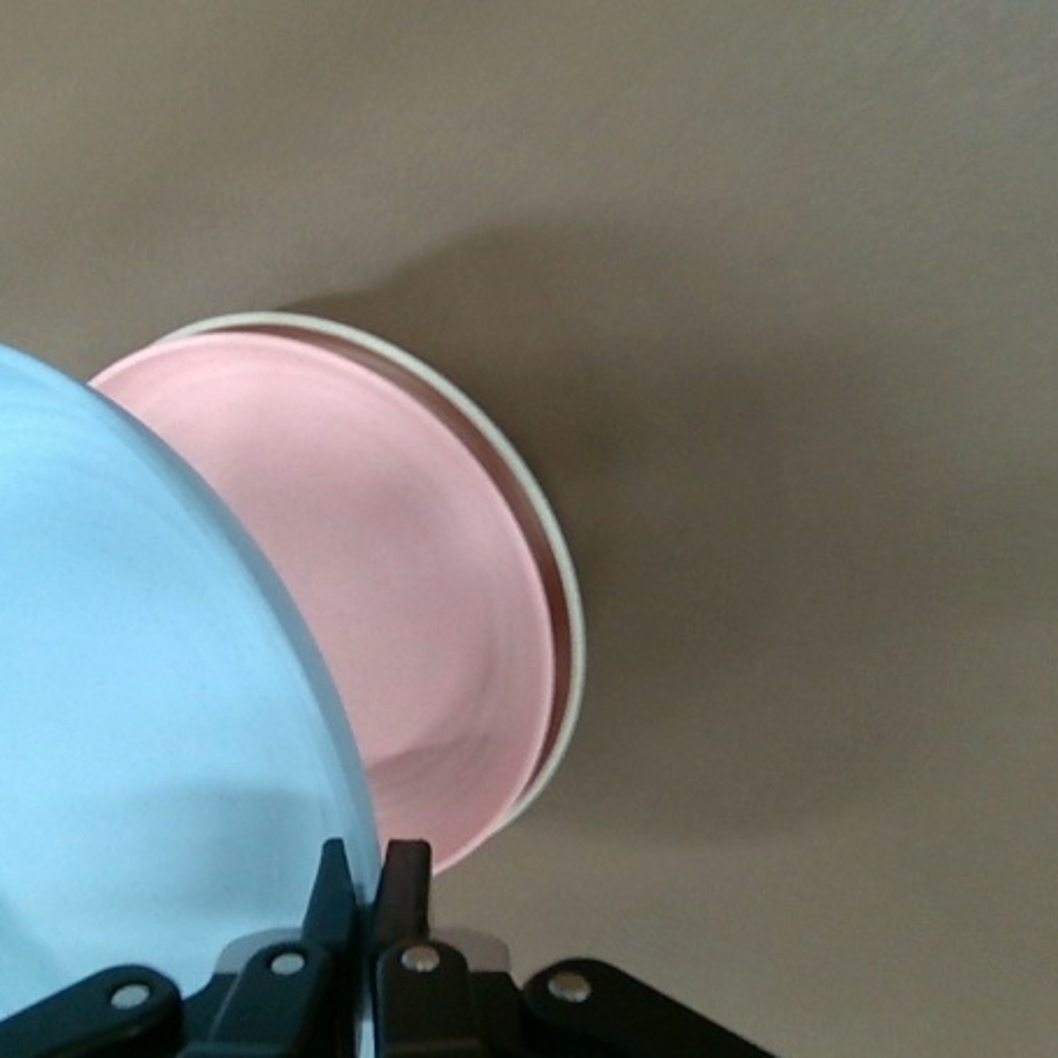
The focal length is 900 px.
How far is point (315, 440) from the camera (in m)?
0.27
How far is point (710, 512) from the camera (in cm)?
26.4
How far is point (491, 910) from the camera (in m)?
0.35
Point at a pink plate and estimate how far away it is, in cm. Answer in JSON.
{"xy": [417, 570], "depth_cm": 27.3}
